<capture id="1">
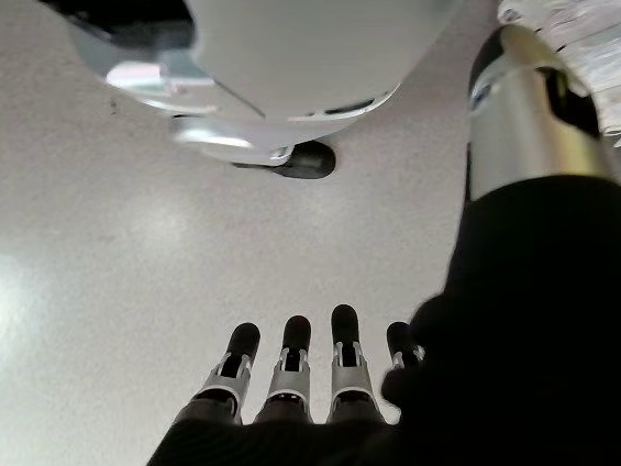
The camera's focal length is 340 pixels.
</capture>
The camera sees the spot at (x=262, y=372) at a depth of 609 millimetres.
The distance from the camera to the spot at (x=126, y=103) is 537 millimetres.
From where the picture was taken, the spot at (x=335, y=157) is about 572 millimetres away.
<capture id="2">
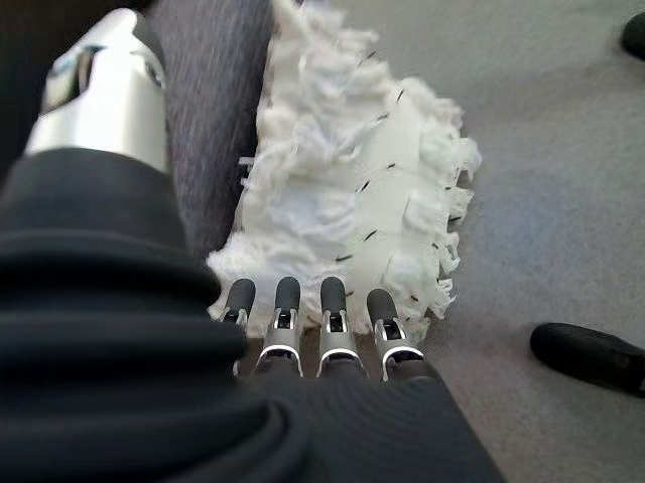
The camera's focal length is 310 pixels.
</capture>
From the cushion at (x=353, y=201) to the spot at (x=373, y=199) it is 24 millimetres.
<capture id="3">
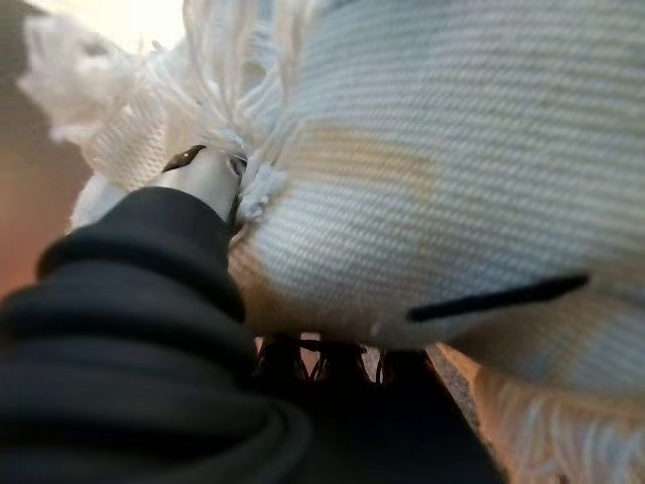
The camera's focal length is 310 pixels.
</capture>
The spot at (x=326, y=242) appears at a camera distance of 90 millimetres.
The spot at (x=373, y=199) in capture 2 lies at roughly 319 millimetres from the camera.
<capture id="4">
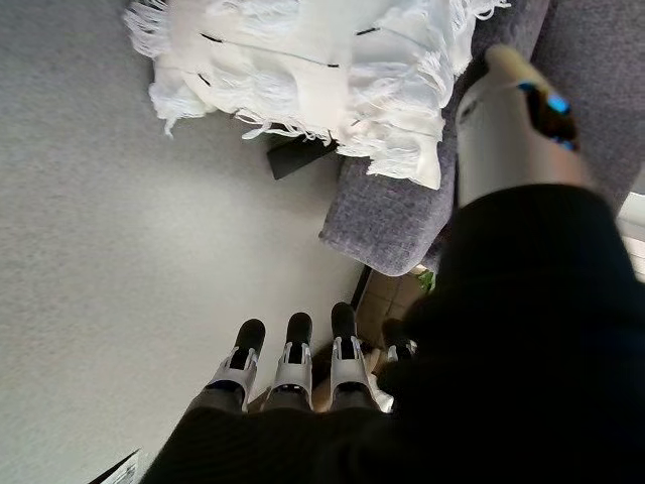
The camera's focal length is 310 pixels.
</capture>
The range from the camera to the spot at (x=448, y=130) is 360 millimetres.
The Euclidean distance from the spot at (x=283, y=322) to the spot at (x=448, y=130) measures 663 millimetres.
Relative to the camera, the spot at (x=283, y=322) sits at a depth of 865 millimetres.
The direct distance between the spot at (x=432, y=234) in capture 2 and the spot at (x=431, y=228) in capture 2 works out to 7 millimetres.
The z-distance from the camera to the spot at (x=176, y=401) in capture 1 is 605 millimetres.
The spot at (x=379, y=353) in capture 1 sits 618 millimetres from the camera.
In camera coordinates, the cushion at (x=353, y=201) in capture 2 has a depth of 309 millimetres.
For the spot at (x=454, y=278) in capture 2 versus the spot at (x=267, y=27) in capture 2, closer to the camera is the spot at (x=267, y=27) in capture 2.
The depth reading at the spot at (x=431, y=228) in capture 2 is 391 millimetres.
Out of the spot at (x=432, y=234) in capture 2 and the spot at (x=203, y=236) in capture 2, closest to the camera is the spot at (x=203, y=236) in capture 2.
